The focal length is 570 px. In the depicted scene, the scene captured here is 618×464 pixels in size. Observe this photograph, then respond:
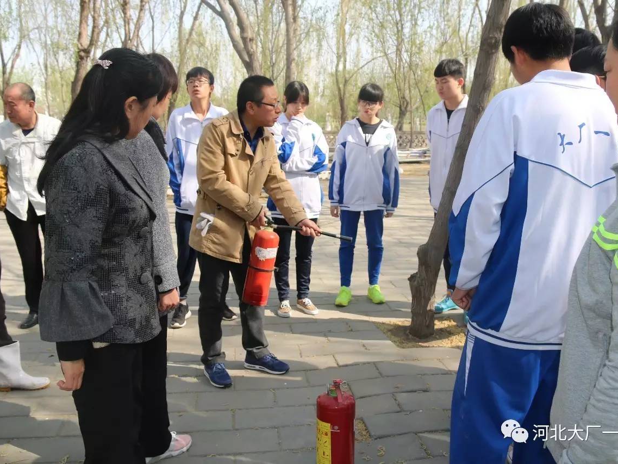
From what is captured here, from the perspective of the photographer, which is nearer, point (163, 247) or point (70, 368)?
point (70, 368)

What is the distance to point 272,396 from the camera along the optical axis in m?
3.37

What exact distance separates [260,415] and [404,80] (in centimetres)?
2737

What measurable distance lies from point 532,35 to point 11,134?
402 cm

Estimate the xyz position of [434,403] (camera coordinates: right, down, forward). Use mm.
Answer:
(708, 968, 3227)

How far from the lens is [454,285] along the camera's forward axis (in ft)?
7.03

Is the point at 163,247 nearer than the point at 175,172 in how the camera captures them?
Yes

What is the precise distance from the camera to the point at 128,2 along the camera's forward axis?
480 inches

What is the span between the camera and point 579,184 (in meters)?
1.92

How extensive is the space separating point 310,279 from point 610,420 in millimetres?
4813

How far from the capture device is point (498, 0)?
11.5ft

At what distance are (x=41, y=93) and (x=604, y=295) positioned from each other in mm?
45950

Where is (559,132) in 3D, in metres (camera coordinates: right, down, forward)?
(0.83, -0.33, 1.90)

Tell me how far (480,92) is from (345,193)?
5.64ft

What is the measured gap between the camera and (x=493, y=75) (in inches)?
145

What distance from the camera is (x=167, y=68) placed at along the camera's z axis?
9.42 feet

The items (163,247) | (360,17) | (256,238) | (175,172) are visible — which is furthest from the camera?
(360,17)

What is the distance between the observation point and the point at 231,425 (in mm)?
3051

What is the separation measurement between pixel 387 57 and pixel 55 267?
2854 cm

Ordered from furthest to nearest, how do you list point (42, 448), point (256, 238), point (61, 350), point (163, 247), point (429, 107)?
point (429, 107), point (256, 238), point (42, 448), point (163, 247), point (61, 350)

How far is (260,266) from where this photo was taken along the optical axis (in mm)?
3423

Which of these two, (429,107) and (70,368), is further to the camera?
(429,107)

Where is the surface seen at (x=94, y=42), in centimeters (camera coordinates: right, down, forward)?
(-347, -306, 927)
